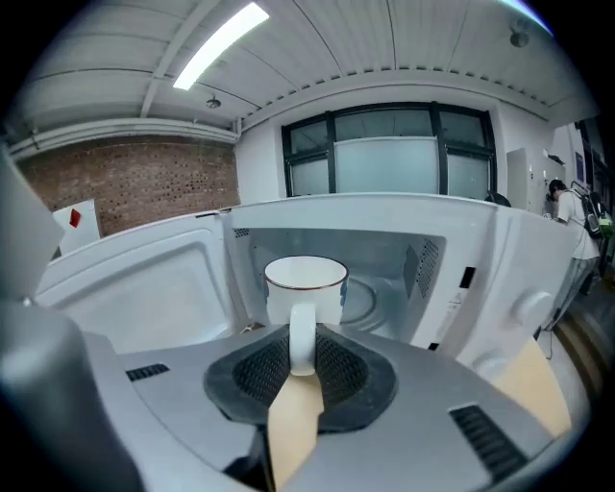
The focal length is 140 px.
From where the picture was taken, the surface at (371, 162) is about 81.0 inches away.
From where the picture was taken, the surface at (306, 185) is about 105.7 inches away.
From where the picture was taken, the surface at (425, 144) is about 62.3 inches away.
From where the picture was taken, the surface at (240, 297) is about 11.4 inches away.
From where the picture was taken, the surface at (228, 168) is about 105.7 inches away.
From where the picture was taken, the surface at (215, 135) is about 80.3 inches away.
